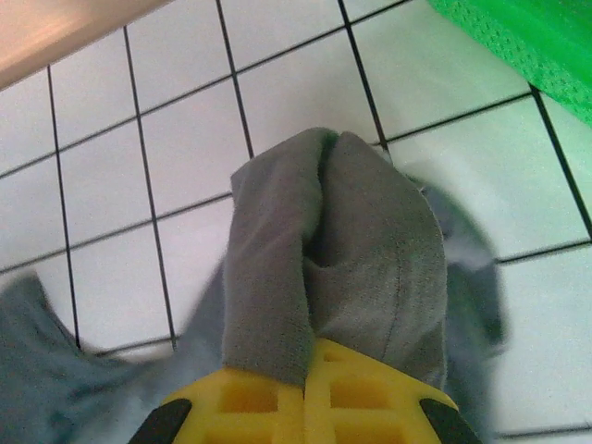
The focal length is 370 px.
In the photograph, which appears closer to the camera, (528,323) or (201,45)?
(528,323)

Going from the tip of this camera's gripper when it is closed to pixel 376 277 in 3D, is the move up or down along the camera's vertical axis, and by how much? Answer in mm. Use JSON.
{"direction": "up", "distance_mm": 22}

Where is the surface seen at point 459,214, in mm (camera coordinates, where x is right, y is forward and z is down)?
(107, 238, -8)

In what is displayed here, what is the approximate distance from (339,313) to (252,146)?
228mm

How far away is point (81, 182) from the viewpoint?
34.4cm

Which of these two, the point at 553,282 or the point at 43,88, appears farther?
the point at 43,88

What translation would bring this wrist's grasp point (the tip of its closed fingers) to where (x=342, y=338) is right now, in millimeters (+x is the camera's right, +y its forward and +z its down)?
(9, -7, -8)

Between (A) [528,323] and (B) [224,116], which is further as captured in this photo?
(B) [224,116]

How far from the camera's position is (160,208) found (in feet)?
1.02

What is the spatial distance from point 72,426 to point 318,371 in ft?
1.11

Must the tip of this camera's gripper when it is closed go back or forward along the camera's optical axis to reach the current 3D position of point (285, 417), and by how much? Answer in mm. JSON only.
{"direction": "back", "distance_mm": 35}

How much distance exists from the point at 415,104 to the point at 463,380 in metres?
0.18

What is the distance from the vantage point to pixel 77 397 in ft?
1.01

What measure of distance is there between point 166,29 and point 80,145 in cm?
13.8

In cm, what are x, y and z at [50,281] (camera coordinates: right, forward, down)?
(-23.1, 34.1, 5.2)

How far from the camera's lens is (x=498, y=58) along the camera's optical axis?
0.24m

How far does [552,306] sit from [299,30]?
265mm

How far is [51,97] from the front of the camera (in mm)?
373

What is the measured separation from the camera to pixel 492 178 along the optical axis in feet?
0.77

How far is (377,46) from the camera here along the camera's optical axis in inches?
10.62

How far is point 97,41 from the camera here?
360 mm

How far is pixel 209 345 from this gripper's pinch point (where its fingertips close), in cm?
20.1

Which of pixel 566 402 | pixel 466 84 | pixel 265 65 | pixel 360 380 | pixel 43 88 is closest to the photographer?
pixel 360 380

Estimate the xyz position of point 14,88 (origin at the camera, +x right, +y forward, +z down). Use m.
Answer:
(-0.304, 0.391, -0.148)

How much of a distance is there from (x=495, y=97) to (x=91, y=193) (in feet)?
1.12

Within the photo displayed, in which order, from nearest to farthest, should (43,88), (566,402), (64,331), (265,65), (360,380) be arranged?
1. (360,380)
2. (566,402)
3. (265,65)
4. (64,331)
5. (43,88)

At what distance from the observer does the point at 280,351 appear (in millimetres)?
72
